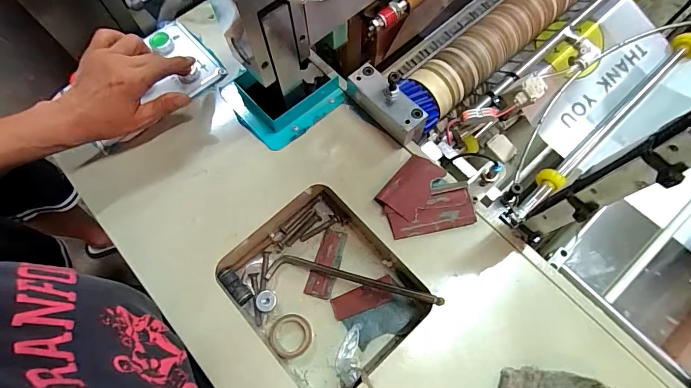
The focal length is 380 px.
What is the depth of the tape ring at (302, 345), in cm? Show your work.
Edge pixels: (290, 313), (290, 359)
True size ≈ 5.1 cm
Size in the image = 359 − 313 = 46 px
Depth = focal length × true size ÷ size in the image = 380 × 5.1 ÷ 46 = 42.1 cm
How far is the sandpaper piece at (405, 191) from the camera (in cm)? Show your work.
Edge pixels: (431, 160), (393, 210)
True size ≈ 7.1 cm
Size in the image = √((431 − 393)² + (210 − 160)²) = 63 px
Depth = focal length × true size ÷ size in the image = 380 × 7.1 ÷ 63 = 42.8 cm
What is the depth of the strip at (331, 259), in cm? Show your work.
Edge pixels: (337, 230), (316, 297)
True size ≈ 8.5 cm
Size in the image = √((337 − 316)² + (297 − 230)²) = 70 px
Depth = focal length × true size ÷ size in the image = 380 × 8.5 ÷ 70 = 46.1 cm
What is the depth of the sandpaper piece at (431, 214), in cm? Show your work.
Edge pixels: (389, 222), (473, 205)
True size ≈ 9.5 cm
Size in the image = √((473 − 389)² + (222 − 205)²) = 86 px
Depth = focal length × true size ÷ size in the image = 380 × 9.5 ÷ 86 = 42.0 cm
